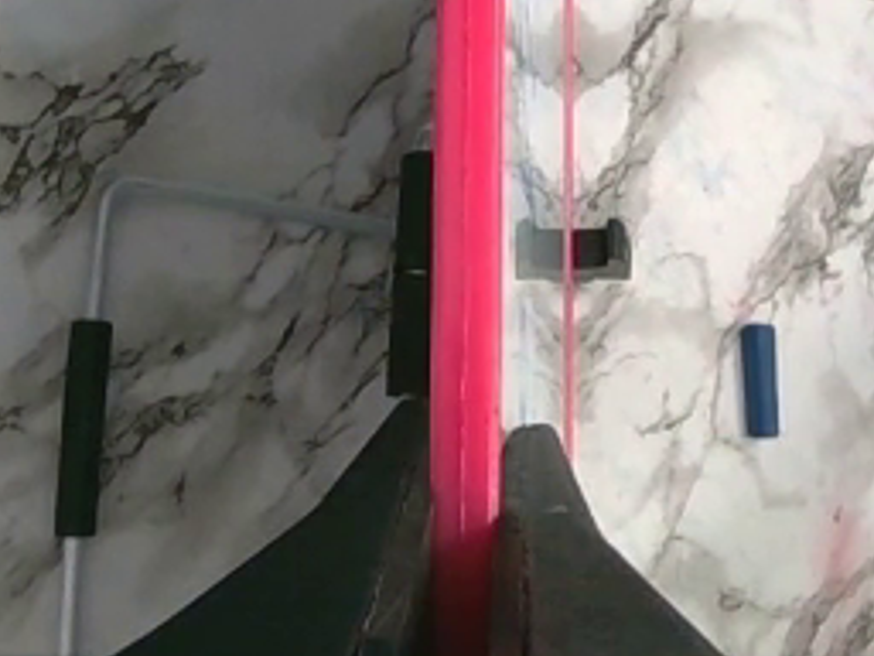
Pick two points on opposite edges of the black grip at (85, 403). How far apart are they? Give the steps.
Actual size ≈ 5.3 cm
Edges: (74, 535), (92, 321)
Apparent size = sqrt((92 - 74)^2 + (535 - 321)^2) = 215 px
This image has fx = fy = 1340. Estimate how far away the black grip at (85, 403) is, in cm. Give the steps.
Depth = focal length * actual size / apparent size = 1340 * 5.3 / 215 = 33.0 cm
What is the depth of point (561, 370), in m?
0.431
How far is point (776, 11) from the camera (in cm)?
52.8
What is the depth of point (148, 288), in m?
0.348
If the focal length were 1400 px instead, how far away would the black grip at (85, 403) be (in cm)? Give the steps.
Depth = focal length * actual size / apparent size = 1400 * 5.3 / 215 = 34.5 cm
